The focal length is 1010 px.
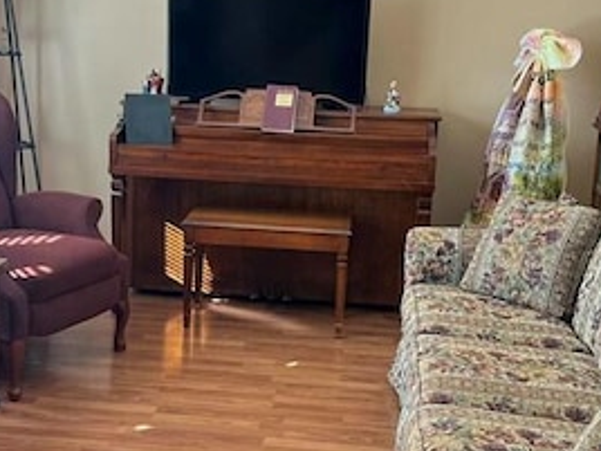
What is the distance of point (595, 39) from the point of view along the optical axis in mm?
4738

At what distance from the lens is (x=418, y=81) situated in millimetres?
4811

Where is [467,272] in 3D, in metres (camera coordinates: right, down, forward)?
(0.59, 0.17, 3.58)

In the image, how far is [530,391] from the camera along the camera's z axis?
265cm

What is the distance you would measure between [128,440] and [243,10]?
217 cm

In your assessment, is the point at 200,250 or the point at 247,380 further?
the point at 200,250

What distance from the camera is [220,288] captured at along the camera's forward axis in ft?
15.4

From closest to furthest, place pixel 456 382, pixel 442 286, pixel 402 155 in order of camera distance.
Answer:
pixel 456 382, pixel 442 286, pixel 402 155

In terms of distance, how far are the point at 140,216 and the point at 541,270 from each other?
2023 mm

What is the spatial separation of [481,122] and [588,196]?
64 centimetres

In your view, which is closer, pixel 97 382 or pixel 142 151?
pixel 97 382

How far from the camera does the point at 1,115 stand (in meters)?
4.05

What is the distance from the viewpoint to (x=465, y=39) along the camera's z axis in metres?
4.76

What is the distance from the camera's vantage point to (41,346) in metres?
4.00

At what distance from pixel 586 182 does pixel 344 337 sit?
4.95 ft

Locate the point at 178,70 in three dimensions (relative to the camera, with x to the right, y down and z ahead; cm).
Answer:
(-57, -72, 465)

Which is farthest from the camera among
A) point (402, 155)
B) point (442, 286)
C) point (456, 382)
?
point (402, 155)

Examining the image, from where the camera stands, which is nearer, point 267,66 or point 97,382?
point 97,382

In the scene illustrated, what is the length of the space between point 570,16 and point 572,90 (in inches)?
13.5

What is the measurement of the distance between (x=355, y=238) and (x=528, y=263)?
51.6 inches

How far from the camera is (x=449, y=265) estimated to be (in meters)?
3.64

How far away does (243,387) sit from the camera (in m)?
3.69

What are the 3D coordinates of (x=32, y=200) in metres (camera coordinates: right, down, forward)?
(-1.08, -0.10, 4.04)
